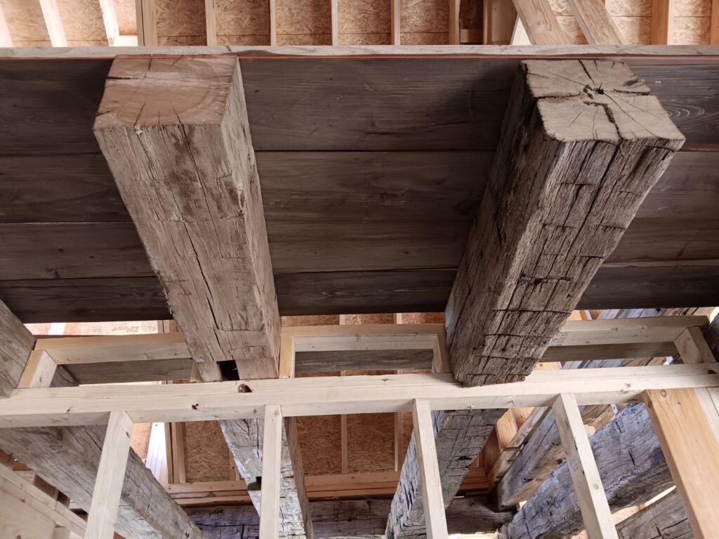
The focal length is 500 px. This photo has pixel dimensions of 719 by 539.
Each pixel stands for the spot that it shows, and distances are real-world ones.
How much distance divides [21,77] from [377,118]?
70 centimetres

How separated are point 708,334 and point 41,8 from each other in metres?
4.20

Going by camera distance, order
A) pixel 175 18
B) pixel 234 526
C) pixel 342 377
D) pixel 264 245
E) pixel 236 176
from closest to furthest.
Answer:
pixel 236 176, pixel 264 245, pixel 342 377, pixel 175 18, pixel 234 526

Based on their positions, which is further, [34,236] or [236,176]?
[34,236]

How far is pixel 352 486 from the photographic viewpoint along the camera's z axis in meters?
4.12

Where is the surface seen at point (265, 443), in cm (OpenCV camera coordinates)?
(-27, 50, 142)

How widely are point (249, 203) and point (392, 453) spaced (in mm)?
3843

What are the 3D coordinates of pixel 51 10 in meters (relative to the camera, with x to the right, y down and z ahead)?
(-2.12, -1.78, 3.42)

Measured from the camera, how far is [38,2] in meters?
3.33

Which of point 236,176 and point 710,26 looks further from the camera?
point 710,26

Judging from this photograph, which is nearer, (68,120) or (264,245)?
(68,120)

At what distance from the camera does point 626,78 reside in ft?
2.98

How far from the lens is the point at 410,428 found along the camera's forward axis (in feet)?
15.0

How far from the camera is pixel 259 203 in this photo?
46.6 inches

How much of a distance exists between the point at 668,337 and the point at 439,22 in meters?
2.35

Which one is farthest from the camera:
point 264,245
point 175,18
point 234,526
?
point 234,526

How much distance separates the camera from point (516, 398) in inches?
62.2

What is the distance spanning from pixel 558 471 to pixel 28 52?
3164mm

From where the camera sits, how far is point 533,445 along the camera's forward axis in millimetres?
3016

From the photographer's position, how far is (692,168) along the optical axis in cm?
124

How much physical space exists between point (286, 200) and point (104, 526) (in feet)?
3.17

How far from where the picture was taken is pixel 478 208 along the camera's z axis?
1276mm

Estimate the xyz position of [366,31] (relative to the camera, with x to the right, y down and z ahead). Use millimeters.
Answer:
(47, -1530, 3201)
